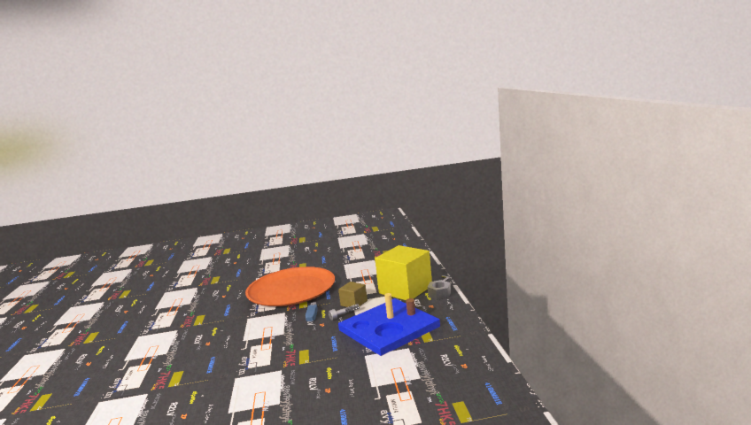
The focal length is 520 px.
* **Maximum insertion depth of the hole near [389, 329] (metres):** 0.01
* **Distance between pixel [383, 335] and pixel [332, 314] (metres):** 0.09
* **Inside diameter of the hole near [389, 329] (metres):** 0.04
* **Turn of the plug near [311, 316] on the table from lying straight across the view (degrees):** 89
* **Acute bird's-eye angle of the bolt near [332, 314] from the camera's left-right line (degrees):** 28
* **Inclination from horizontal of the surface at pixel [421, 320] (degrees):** 0
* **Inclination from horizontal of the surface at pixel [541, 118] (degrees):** 90
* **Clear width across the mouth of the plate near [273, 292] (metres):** 0.15
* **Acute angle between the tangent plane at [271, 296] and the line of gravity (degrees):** 90
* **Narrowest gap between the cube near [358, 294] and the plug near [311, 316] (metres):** 0.04
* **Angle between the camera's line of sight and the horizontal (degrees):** 16
